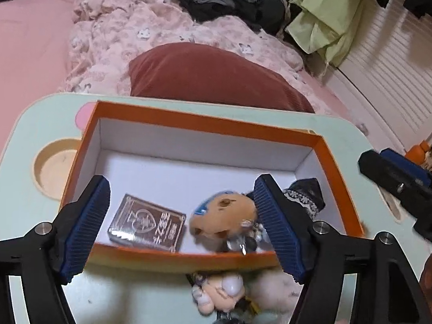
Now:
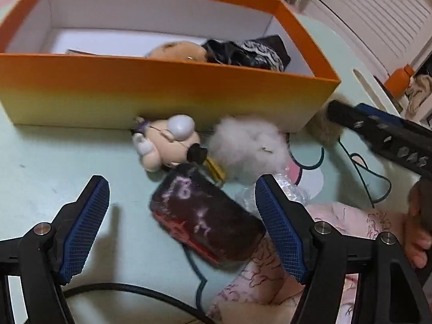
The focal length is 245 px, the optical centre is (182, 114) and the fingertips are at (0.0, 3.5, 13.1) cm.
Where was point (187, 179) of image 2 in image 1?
out of view
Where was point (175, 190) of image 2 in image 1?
out of view
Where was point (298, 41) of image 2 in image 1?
[332, 181]
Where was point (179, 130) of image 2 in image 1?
[232, 290]
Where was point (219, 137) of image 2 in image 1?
[260, 288]
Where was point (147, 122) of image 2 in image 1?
[205, 279]
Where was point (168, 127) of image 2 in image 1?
[223, 286]
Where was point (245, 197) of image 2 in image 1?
out of view
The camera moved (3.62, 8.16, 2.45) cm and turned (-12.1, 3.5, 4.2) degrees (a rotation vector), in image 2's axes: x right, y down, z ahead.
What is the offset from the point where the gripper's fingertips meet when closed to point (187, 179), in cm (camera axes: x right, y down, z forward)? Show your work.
Same point in image 1: out of view, so can't triangulate
Estimated depth ≈ 11.8 cm
Right of the camera = (x - centre x) × depth / focal length = (187 - 182) × 11.8 / 245 = 0.2 cm
Down from the camera = (y - centre y) × depth / focal length = (179 - 114) × 11.8 / 245 = 3.1 cm
Offset = (right, down, depth) - fingertips = (0.2, 3.1, 11.8) - (0.0, 3.5, 13.1) = (0.2, -0.4, -1.3) cm
Would the fingertips close on that exact spot? yes
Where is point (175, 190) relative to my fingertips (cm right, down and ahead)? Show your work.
Same point in image 1: out of view, so can't triangulate
Estimated depth ≈ 11.5 cm
Right of the camera = (x - centre x) × depth / focal length = (175 - 182) × 11.5 / 245 = -0.3 cm
Down from the camera = (y - centre y) × depth / focal length = (190 - 114) × 11.5 / 245 = 3.6 cm
Offset = (right, down, depth) - fingertips = (-0.3, 3.6, 11.5) - (0.0, 3.5, 13.1) = (-0.3, 0.1, -1.6) cm
Would the fingertips close on that exact spot? yes
